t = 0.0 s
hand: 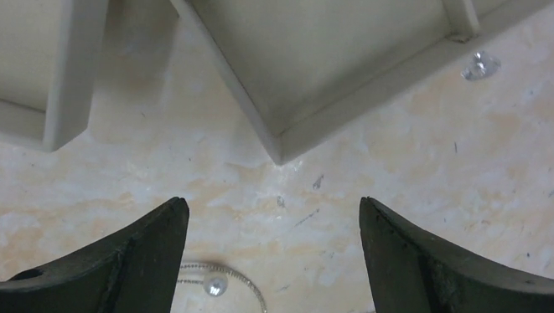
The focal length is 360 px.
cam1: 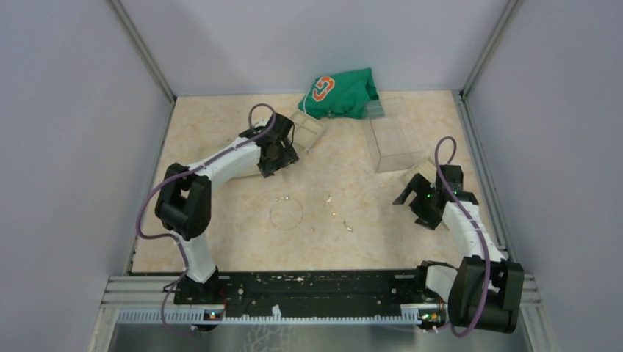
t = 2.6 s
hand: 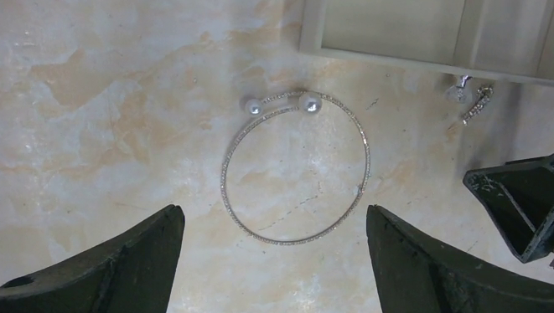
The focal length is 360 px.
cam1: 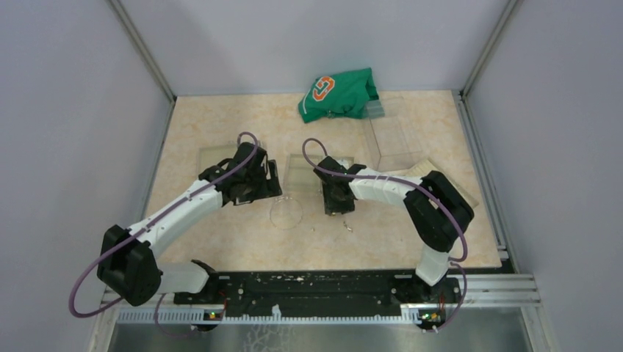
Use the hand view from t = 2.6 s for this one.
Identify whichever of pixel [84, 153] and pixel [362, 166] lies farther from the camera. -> pixel [362, 166]
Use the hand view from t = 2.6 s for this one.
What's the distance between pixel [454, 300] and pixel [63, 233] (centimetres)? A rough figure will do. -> about 23 centimetres
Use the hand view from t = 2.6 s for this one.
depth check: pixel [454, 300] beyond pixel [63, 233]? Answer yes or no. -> no
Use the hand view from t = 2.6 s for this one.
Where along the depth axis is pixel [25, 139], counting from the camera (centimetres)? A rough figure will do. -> about 21 centimetres
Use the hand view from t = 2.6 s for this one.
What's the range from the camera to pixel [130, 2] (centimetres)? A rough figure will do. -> about 20 centimetres
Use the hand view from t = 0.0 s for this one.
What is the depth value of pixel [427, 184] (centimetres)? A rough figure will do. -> about 24 centimetres
